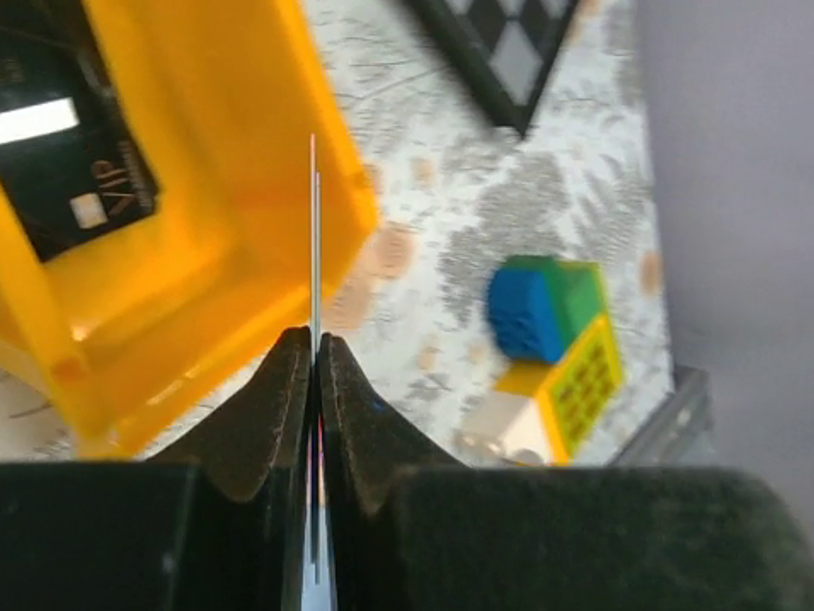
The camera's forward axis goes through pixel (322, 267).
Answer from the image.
how far away is the black credit card from the gripper's fingertips in x, y and z? use centimetres and camera axes x right, y up, z backward, measuring from the fingertips.
Answer: [-9.8, 8.9, -6.6]
